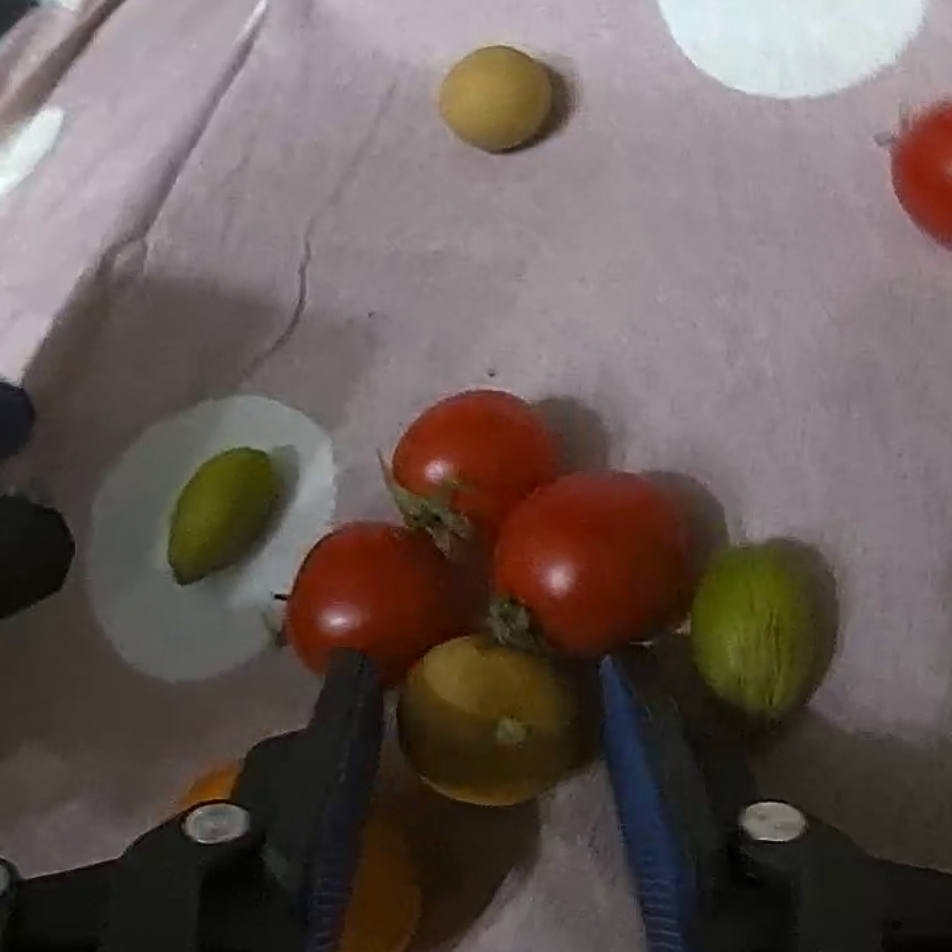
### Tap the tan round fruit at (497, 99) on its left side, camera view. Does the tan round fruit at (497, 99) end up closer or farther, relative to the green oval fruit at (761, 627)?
closer

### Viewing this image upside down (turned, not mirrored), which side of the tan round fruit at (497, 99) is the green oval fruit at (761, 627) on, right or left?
left

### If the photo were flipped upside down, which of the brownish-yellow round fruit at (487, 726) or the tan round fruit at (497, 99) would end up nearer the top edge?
the brownish-yellow round fruit

